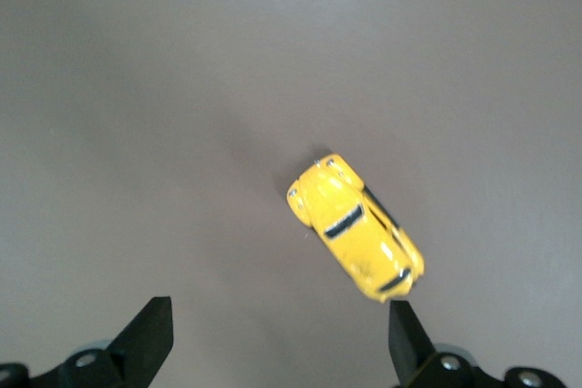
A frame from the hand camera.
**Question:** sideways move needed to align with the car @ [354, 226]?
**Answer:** Estimate: 1.5 in to the right.

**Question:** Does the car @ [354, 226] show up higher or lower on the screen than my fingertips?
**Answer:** The car @ [354, 226] is higher in the shot.

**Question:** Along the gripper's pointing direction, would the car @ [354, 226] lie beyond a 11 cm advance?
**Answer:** No.

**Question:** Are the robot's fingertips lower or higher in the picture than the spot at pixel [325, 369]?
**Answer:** In the picture, the robot's fingertips appear higher than the spot at pixel [325, 369].

